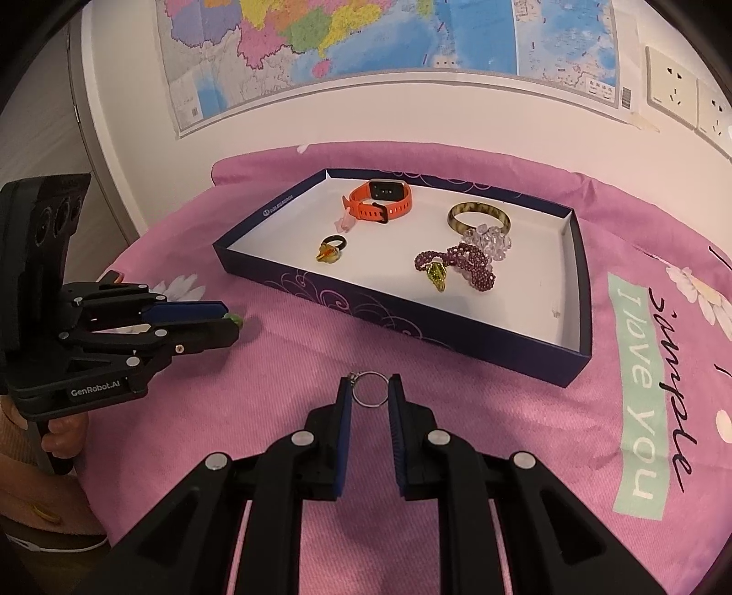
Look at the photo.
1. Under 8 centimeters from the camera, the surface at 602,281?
nope
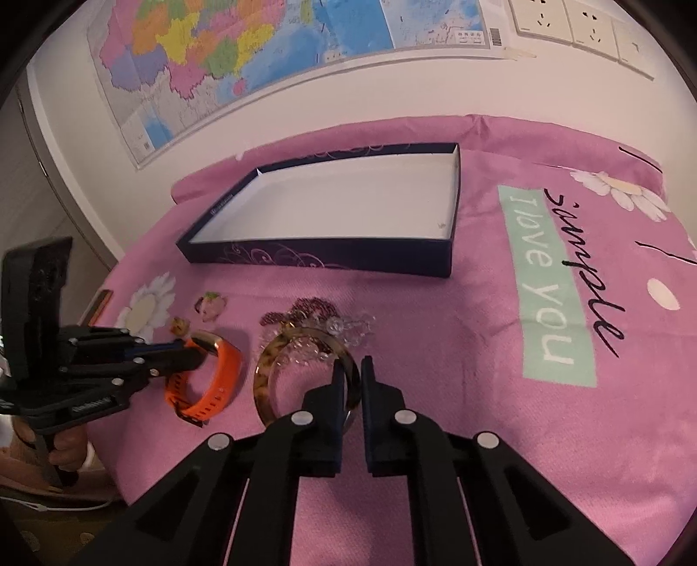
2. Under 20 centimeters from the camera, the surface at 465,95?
nope
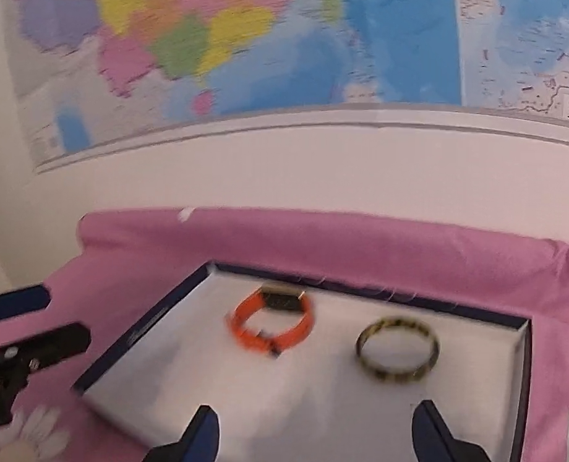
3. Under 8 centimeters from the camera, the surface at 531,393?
nope
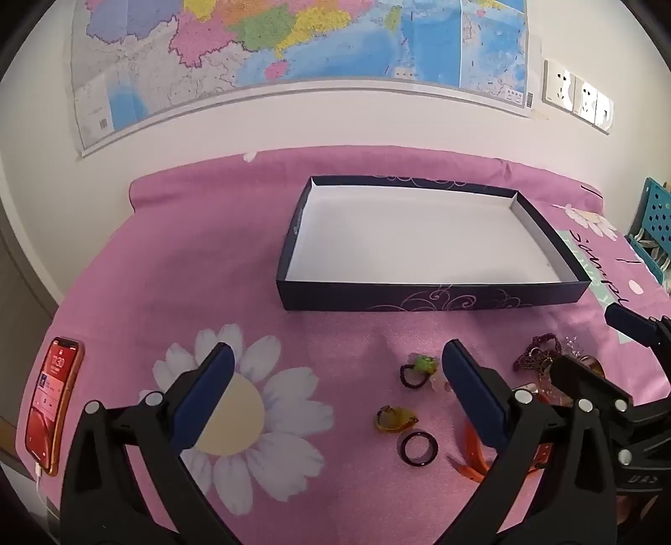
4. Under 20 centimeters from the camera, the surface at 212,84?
nope
